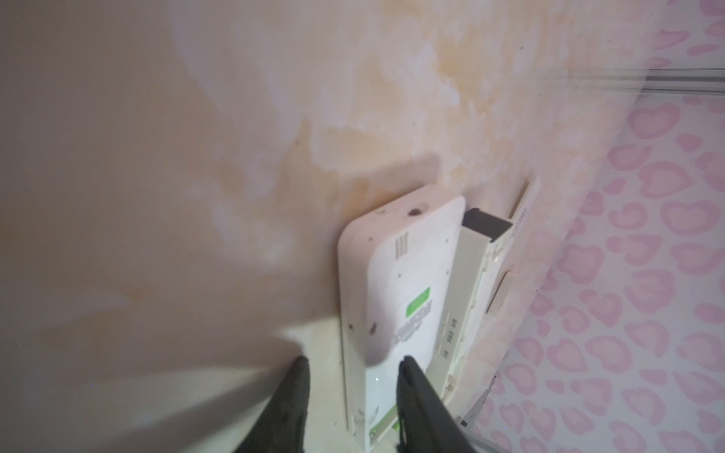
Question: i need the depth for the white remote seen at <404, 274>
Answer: That's 8.6 centimeters.

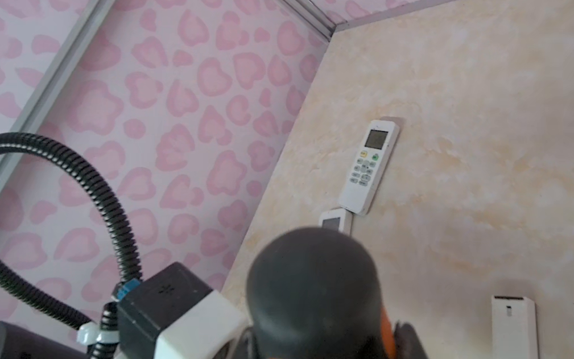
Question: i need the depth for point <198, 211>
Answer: That's 79.7 centimeters.

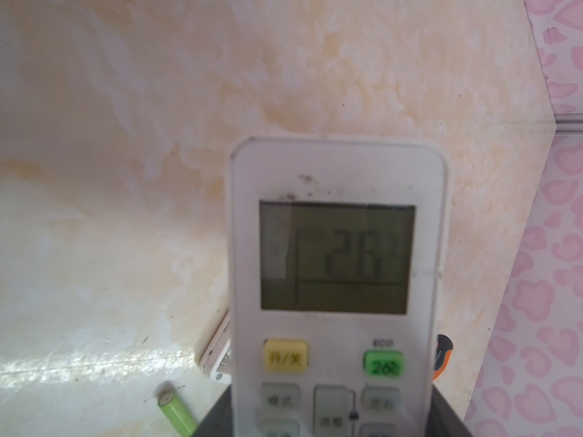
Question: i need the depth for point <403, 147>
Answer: That's 6.5 centimeters.

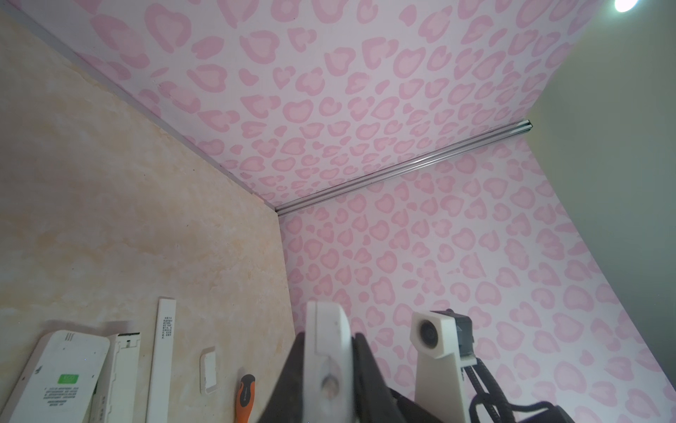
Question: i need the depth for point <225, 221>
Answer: That's 56.8 centimeters.

